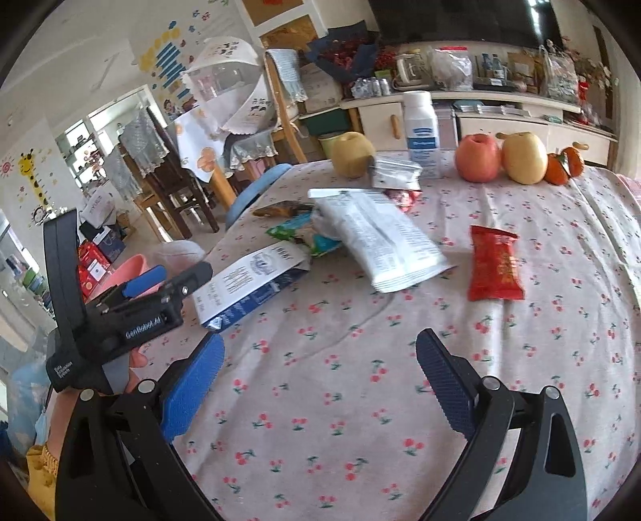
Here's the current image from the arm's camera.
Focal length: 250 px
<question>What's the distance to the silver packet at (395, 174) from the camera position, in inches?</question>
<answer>10.0 inches</answer>
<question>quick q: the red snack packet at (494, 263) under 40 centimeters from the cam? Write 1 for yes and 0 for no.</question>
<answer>1</answer>
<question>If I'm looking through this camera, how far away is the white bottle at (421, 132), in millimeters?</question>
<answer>290 millimeters</answer>
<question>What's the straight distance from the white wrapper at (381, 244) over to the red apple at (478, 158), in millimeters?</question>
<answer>214 millimeters</answer>
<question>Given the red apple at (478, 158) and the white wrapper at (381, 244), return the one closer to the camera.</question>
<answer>the white wrapper</answer>
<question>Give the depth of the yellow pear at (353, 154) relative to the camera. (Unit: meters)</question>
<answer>0.369 meters</answer>
